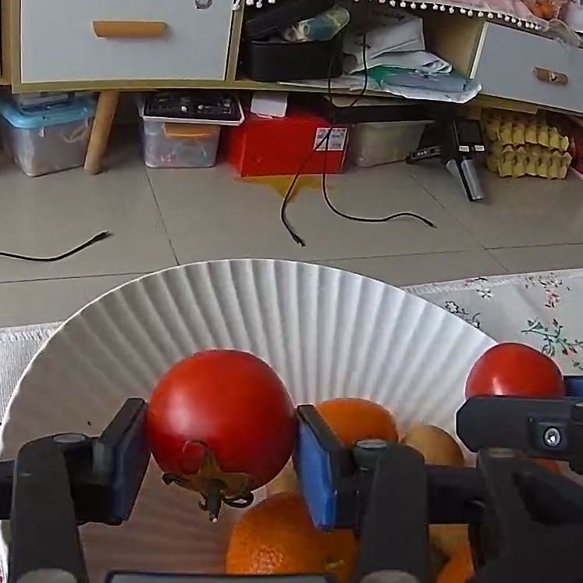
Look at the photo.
Query: does moving the red tomato at column 219, row 418 to the cabinet at column 5, row 13 mean bringing it closer to the camera or farther from the camera?
A. closer
B. farther
Result: B.
Query: what's the camera-frame offset from the cabinet at column 5, row 13 to the white ribbed bowl at column 222, row 304 (left/right, up/down, forward/back)?
A. 0.341 m to the right, 0.434 m down and 0.589 m back
B. 0.341 m to the right, 0.434 m up and 0.589 m back
C. 0.341 m to the left, 0.434 m down and 0.589 m back
D. 0.341 m to the left, 0.434 m up and 0.589 m back
Result: A.
Query: What vertical direction in the picture is the red tomato at column 219, row 418 from the cabinet at column 5, row 13, up or down?
A. down
B. up
Result: A.
Query: Direction check: does moving the red tomato at column 219, row 418 to the cabinet at column 5, row 13 mean going left or right in the image?
A. right
B. left
Result: B.
Query: Estimate the width of the red tomato at column 219, row 418: is it below 0.02 m?
A. No
B. Yes
Result: A.
